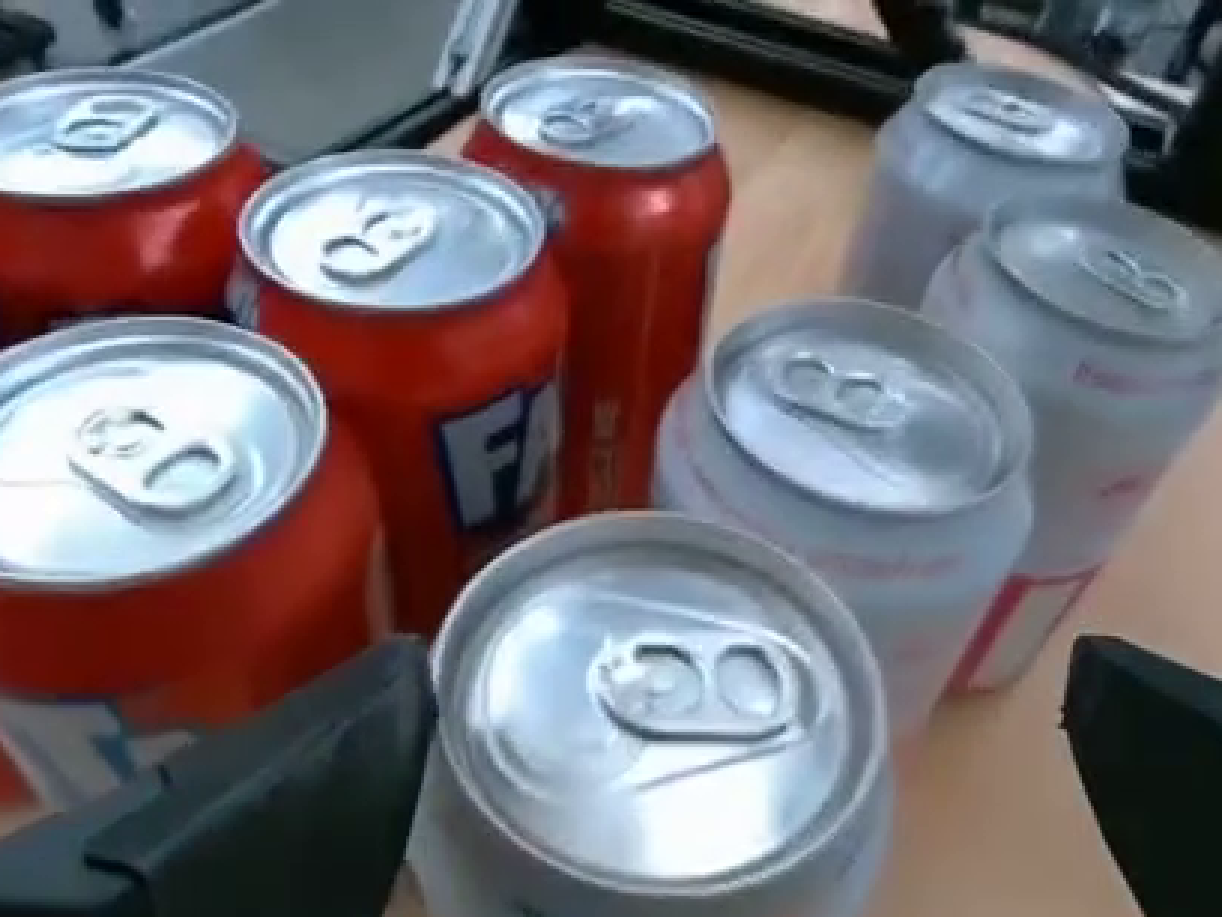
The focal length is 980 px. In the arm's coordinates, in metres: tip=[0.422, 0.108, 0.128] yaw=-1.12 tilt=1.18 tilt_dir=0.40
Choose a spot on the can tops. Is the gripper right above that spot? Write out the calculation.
Can tops: at (661, 685)
Going straight down, the gripper lands at: (745, 730)
Offset right in the image ≈ -0.009 m
Offset up in the image ≈ 0.006 m
Image right, in the arm's axes = (cos(yaw), sin(yaw)) = (cos(-1.12), sin(-1.12)) = (0.436, -0.900)
Image up, in the arm's axes = (-sin(yaw), cos(yaw)) = (0.900, 0.436)
Move = offset right · image right + offset up · image up = -0.009 · (0.436, -0.900) + 0.006 · (0.900, 0.436) = (0.001, 0.011) m
Target = tip + move = (0.422, 0.108) + (0.001, 0.011) = (0.423, 0.119) m
Distance to move = √(0.001² + 0.011²) = 0.011 m
Lined up (within 0.02 m)? 0.011 < 0.02, so yes
